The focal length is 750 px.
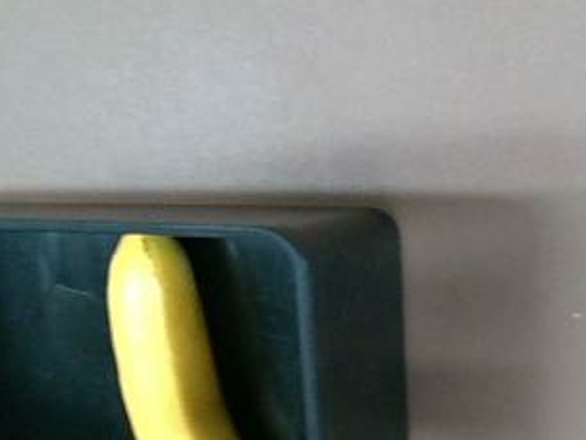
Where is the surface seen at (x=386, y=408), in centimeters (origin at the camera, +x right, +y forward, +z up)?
(3.8, 29.5, -7.6)

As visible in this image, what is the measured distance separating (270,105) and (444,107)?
7.9 cm

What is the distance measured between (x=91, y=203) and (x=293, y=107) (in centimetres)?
12.5

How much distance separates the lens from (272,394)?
0.360 meters

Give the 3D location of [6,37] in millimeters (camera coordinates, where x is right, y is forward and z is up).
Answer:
(-137, 401, 87)

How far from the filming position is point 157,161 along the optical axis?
369 millimetres

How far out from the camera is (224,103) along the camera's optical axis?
0.346 metres

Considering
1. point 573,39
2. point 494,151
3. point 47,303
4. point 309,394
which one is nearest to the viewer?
point 309,394

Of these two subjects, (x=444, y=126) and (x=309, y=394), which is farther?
(x=444, y=126)

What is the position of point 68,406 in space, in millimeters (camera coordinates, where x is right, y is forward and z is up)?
(-122, 425, -103)

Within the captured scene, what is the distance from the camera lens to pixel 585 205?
10.76 inches

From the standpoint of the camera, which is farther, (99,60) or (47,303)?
(47,303)

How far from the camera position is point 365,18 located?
12.06 inches

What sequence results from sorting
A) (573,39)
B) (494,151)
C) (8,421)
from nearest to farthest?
(573,39)
(494,151)
(8,421)

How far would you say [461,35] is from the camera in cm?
28.8

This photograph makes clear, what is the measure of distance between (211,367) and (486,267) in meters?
0.139

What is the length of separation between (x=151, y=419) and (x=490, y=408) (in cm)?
15.1

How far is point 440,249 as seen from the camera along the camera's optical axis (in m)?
0.305

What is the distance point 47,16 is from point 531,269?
0.257 metres

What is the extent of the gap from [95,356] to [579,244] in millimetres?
259

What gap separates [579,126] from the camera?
0.270 m

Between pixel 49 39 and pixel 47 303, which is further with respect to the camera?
pixel 47 303

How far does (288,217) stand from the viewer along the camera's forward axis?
0.886ft
